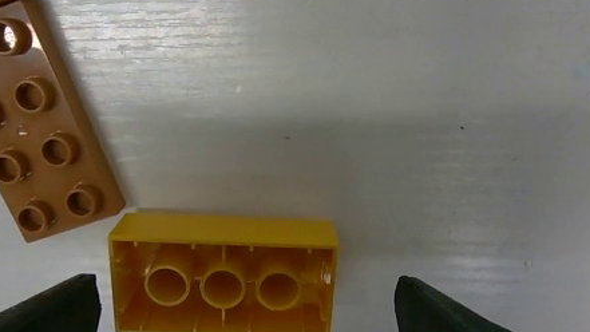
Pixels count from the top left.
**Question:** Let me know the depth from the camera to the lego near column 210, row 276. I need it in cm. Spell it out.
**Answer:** fifteen centimetres

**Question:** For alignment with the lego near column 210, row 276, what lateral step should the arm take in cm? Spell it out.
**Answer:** left: one centimetre

